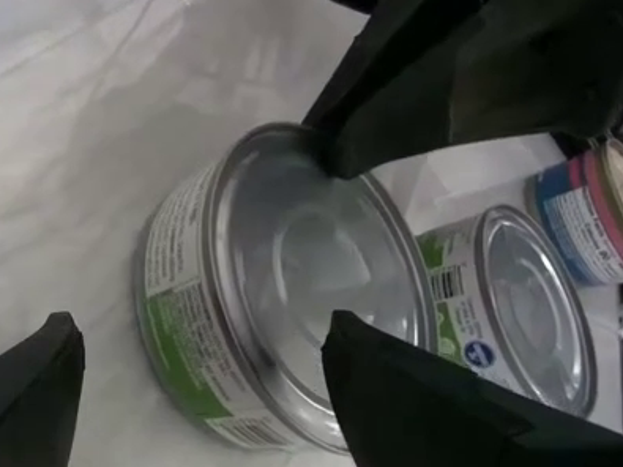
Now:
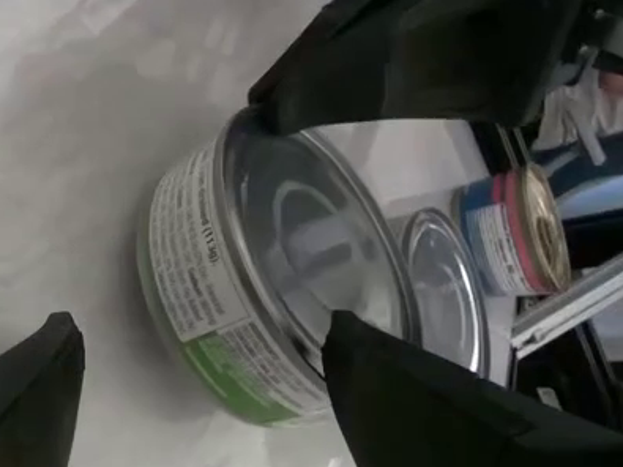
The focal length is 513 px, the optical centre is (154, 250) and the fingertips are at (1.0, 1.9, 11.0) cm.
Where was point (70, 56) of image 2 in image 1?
[113, 102]
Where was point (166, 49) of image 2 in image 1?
[206, 87]
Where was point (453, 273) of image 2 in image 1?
[535, 267]
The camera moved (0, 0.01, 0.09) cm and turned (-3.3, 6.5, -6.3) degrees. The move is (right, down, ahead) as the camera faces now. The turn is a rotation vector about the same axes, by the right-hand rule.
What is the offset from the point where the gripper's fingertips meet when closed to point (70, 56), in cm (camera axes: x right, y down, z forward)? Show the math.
In image 1: (113, 102)
Lens distortion: small
Without the rotation = (113, 102) rotated by (3.3, -6.5, 6.3) degrees = (71, 60)
Parallax in y = 60 - 56 = 4 px, too small to triangulate
Depth ≈ 14.2 cm
Right of the camera = (x - centre x) * depth / focal length = (70 - 154) * 14.2 / 513 = -2.3 cm
Down from the camera = (y - centre y) * depth / focal length = (56 - 250) * 14.2 / 513 = -5.4 cm
From the fingertips = (right, down, depth) - fingertips = (-2.3, -5.4, 14.2) - (1.0, 1.9, 11.0) = (-3.3, -7.3, 3.2) cm
If I closed now, would that point be between the fingertips? no
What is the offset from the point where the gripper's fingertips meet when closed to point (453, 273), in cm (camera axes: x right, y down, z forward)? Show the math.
In image 1: (535, 267)
Lens distortion: small
Without the rotation = (535, 267) rotated by (3.3, -6.5, 6.3) degrees = (449, 273)
Parallax in x = 449 - 453 = -4 px, too small to triangulate
Depth ≈ 22.0 cm
Right of the camera ≈ 13.0 cm
Down from the camera ≈ 1.0 cm
From the fingertips = (right, down, depth) - fingertips = (13.0, 1.0, 22.0) - (1.0, 1.9, 11.0) = (12.0, -0.9, 11.0) cm
If I closed now, would that point be between the fingertips? no
